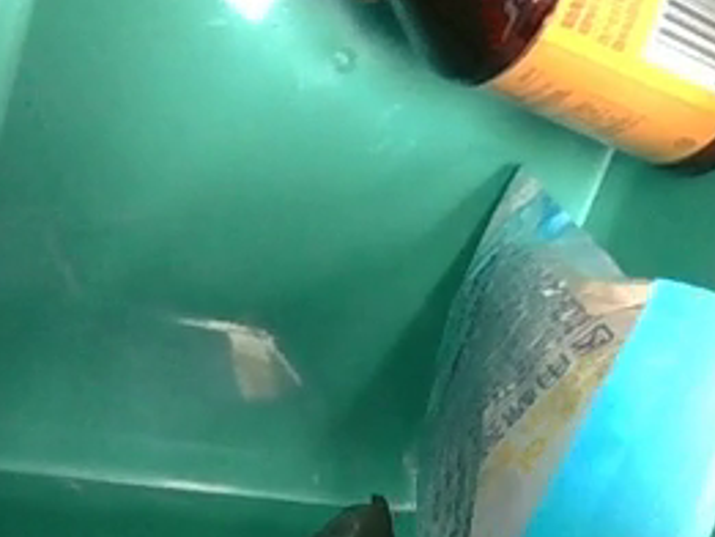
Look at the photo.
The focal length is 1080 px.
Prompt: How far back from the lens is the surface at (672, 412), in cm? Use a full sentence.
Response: The surface at (672, 412) lies at roughly 10.3 cm from the camera.

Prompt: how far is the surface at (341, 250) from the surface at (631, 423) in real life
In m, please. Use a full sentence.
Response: As the crow flies, the surface at (631, 423) to the surface at (341, 250) is 0.138 m.

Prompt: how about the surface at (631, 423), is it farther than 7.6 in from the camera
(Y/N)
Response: N

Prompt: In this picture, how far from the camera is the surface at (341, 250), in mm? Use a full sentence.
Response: The estimated depth of the surface at (341, 250) from the camera is 237 mm.

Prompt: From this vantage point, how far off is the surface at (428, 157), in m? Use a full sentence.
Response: The camera sees the surface at (428, 157) at a depth of 0.236 m.

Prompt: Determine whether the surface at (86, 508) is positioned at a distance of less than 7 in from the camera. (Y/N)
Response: N

